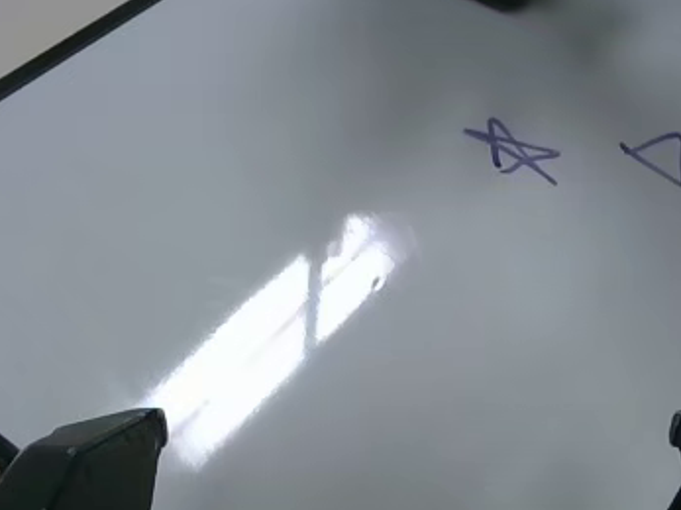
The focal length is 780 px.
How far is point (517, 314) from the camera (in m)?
0.206
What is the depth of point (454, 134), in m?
0.219
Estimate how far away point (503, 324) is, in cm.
20.3
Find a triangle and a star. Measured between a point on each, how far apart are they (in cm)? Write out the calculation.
Triangle: pixel (654, 157), depth ≈ 24.2 cm
Star: pixel (517, 150), depth ≈ 22.5 cm
Gap in the image plane ≈ 4.7 cm
Depth gap = 24.2 − 22.5 = 1.7 cm
Total distance = √(gap in the image plane² + depth gap²) = √(4.7² + 1.7²) = 5.0 cm
